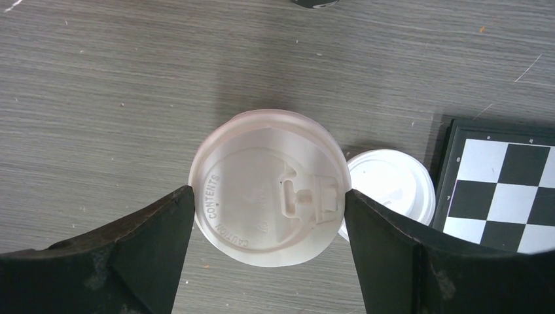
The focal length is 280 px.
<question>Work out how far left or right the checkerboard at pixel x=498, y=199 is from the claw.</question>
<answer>Right by 201 millimeters</answer>
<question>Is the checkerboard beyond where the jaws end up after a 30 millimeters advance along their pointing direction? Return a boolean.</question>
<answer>True</answer>
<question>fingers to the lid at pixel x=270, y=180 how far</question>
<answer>9 millimeters</answer>
